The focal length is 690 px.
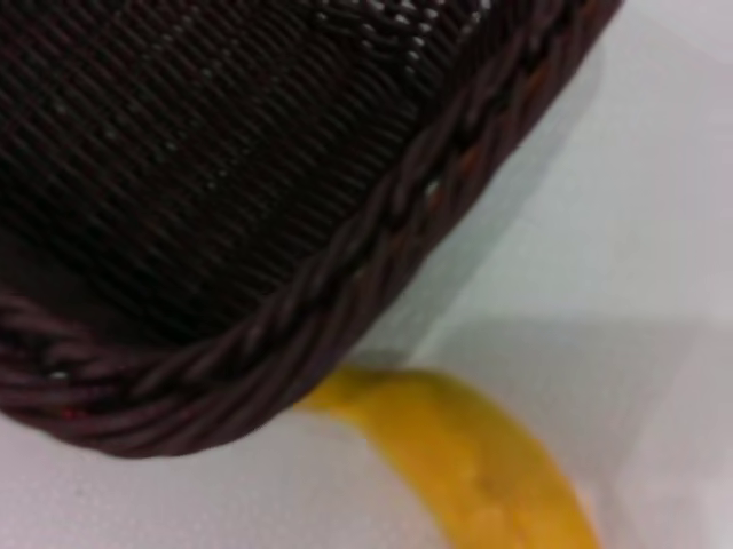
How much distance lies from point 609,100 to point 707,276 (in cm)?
7.4

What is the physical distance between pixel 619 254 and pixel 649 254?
1.1 centimetres

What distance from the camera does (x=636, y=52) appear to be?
27.0 centimetres

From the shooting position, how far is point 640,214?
9.58 inches

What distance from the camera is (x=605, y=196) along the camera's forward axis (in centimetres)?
24.4

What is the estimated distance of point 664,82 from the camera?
0.873ft

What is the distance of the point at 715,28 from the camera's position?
0.28 meters

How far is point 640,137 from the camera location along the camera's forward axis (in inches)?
10.06

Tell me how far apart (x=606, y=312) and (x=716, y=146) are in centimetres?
8.3

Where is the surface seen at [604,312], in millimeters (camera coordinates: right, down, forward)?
(75, 12, 228)

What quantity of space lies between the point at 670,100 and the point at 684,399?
115 millimetres

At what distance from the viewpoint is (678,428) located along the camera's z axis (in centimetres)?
21.6

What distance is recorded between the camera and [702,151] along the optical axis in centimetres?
25.6

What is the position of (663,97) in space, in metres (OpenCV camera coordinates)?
(0.109, -0.067, 0.264)

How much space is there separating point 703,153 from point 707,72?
38 mm

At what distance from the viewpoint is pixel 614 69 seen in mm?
266

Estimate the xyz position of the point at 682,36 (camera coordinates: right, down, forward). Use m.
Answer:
(0.121, -0.094, 0.275)

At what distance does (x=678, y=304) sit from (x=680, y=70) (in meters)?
0.10
